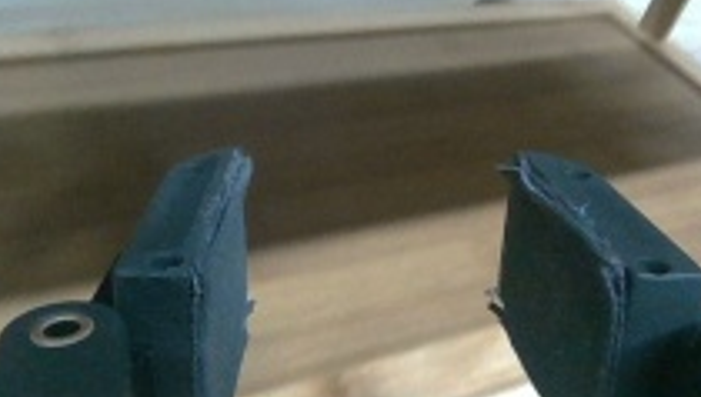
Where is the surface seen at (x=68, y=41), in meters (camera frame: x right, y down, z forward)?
(-0.131, -0.073, 0.328)

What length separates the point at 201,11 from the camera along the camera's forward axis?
1.258 ft

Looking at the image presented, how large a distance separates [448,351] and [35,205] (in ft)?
0.512

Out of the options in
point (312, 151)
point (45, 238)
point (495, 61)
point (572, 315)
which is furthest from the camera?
point (495, 61)

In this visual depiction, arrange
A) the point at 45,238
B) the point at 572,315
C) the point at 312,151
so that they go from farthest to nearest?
the point at 312,151, the point at 45,238, the point at 572,315

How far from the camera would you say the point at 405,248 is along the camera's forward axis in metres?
0.283

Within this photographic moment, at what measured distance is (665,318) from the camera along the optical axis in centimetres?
7.6

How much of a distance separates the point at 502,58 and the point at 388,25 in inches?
2.57

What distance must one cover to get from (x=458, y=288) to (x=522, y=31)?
0.708 feet

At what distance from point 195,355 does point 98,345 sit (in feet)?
0.039

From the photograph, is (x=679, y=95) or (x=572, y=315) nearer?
(x=572, y=315)

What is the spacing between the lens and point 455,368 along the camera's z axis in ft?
0.791

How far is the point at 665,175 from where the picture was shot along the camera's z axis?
35.4cm

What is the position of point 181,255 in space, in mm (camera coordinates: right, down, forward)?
(-18, 6, 77)

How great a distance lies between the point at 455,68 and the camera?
1.266ft

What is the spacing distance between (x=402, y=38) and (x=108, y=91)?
16.4 centimetres

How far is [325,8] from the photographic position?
16.19 inches

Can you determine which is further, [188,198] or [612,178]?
[612,178]

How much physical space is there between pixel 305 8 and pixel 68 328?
0.357 m

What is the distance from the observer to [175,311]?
7.5cm

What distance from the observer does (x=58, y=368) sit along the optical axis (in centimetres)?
6.4

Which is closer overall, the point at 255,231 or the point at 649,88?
the point at 255,231

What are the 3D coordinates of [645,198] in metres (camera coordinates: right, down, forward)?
(0.134, 0.000, 0.338)
